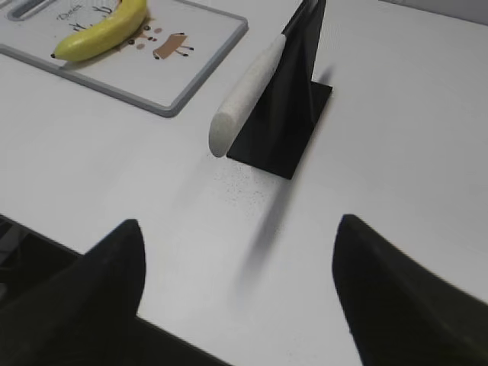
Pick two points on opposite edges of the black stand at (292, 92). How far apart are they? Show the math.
True size ≈ 16.2 cm
Edges: (258, 168), (319, 35)
Size in pixels = √((319 − 258)² + (168 − 35)²) = 146 px
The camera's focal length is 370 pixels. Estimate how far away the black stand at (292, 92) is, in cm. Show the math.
Distance from the camera = focal length × true size ÷ size in pixels = 370 × 16.2 ÷ 146 = 41.1 cm
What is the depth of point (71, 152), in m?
0.418
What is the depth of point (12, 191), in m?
0.388
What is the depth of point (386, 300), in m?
0.085
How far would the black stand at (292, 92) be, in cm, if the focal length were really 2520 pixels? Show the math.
Distance from the camera = focal length × true size ÷ size in pixels = 2520 × 16.2 ÷ 146 = 279.6 cm
